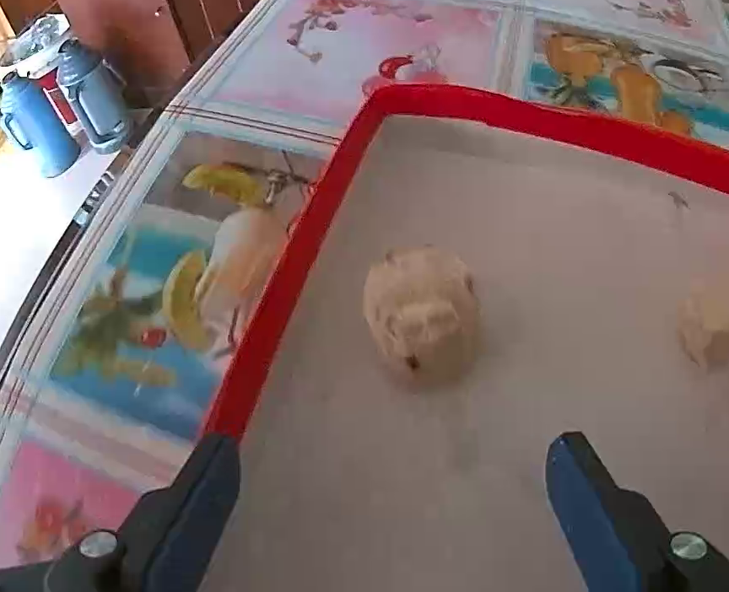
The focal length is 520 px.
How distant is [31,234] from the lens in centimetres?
125.5

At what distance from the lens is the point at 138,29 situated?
119.4cm

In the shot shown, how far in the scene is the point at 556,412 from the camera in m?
0.144

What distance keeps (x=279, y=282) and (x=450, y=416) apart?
0.063 metres

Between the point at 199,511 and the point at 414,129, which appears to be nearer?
the point at 199,511

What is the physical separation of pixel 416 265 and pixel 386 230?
0.040 meters

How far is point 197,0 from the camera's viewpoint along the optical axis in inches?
44.82

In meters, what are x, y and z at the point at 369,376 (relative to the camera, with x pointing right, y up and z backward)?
(0.001, -0.024, -0.155)

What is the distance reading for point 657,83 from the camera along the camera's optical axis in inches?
8.80

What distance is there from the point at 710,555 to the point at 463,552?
75 millimetres

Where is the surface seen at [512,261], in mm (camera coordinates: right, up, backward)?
(51, 12, -172)

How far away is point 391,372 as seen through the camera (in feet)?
0.510

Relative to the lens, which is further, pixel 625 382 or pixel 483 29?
pixel 483 29

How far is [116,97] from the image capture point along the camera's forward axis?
1284mm

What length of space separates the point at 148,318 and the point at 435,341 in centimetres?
10.2

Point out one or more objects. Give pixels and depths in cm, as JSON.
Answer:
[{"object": "red tray", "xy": [271, 304], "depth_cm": 14.7}]

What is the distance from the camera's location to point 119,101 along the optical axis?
4.280 ft

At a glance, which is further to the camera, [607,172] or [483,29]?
[483,29]
